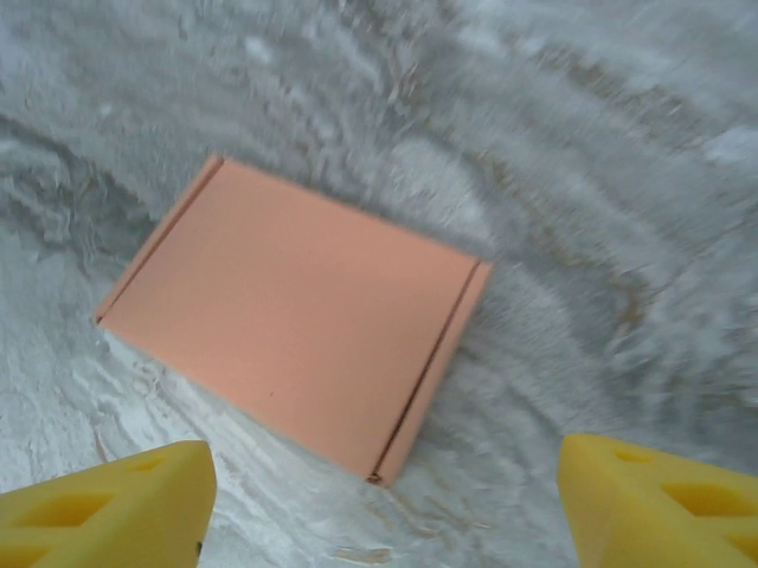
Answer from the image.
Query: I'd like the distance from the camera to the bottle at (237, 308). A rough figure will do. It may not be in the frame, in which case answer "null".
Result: null
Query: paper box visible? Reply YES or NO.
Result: YES
